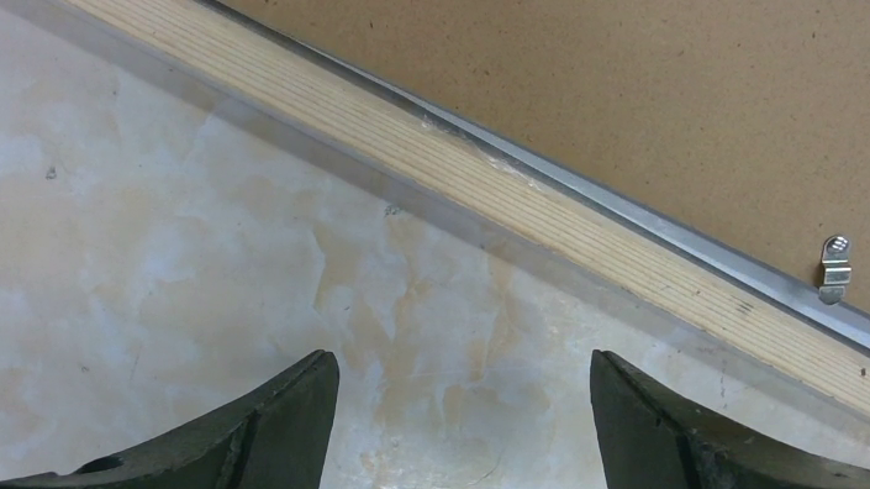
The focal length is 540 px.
Measured against the claw, the board located at [775, 117] lies right.
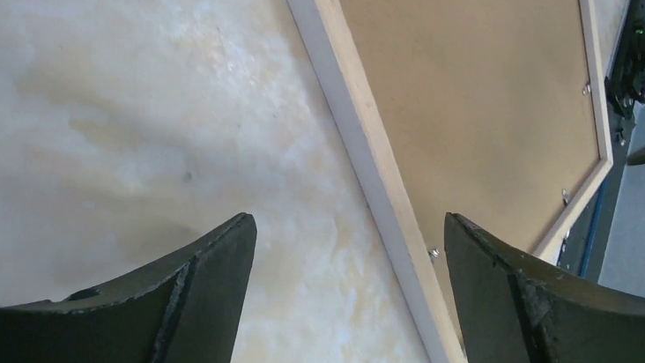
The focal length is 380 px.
Measured against the claw, the board located at [453, 47] lies right.
